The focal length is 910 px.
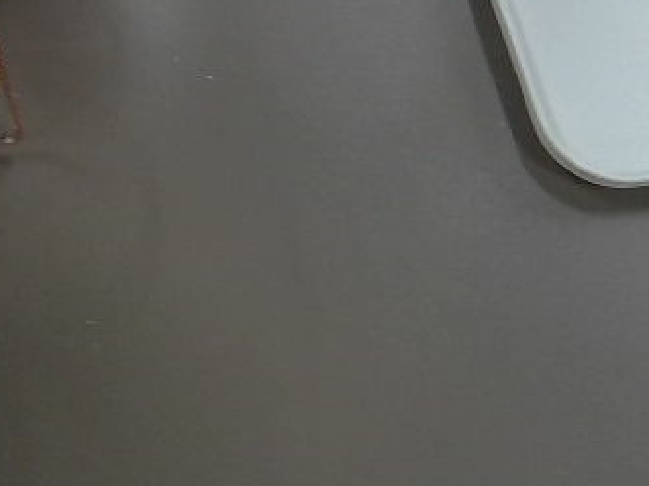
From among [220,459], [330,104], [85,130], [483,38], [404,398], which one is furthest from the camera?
[483,38]

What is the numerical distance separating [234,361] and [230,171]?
0.274ft

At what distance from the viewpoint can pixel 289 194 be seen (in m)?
0.384

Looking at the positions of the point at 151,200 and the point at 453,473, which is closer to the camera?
the point at 453,473

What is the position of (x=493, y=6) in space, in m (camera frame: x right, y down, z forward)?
(0.082, -0.116, 0.448)

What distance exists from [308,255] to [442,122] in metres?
0.093

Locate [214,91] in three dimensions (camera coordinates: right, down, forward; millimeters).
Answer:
(-48, -67, 400)

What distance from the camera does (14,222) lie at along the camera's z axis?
35.8 cm

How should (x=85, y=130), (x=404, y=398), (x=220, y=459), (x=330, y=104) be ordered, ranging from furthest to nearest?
1. (x=330, y=104)
2. (x=85, y=130)
3. (x=404, y=398)
4. (x=220, y=459)

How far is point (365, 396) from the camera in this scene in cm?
35.2

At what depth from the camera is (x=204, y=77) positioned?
40.2cm

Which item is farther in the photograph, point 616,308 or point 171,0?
point 171,0

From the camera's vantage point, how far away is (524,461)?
35.2cm

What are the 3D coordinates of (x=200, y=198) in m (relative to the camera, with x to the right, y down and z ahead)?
(-0.051, -0.018, 0.376)

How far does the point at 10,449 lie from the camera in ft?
1.055

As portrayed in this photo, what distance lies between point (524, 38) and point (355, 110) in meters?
0.095

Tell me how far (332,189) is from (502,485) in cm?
13.7

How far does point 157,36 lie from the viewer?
407mm

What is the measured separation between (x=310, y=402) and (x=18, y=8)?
217mm

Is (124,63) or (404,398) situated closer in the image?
(404,398)

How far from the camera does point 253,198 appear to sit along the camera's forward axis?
38.1cm

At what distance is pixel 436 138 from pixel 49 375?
0.636 feet

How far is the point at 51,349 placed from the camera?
0.339 m
